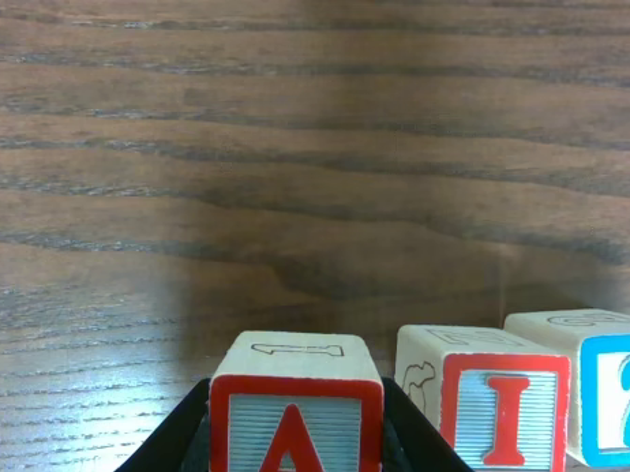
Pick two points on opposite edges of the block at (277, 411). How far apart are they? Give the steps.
Real span ≈ 2.9 cm
Edges: (210, 411), (382, 411)
Span in pixels = 382 - 210 = 172 px
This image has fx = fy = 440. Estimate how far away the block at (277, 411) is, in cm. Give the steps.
Distance = focal length × real span / span in pixels = 440 × 2.9 / 172 = 7.4 cm
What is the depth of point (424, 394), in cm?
10.1
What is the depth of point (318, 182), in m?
0.12
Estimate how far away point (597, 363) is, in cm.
9.6
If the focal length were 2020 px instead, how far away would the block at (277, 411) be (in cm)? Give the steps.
Distance = focal length × real span / span in pixels = 2020 × 2.9 / 172 = 34.1 cm
